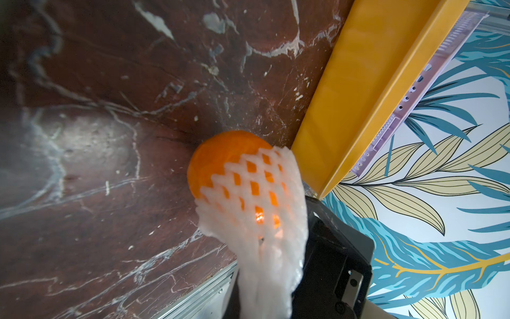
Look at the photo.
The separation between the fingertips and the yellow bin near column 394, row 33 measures 179 mm.
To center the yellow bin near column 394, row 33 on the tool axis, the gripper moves 105 mm to the right and 106 mm up.
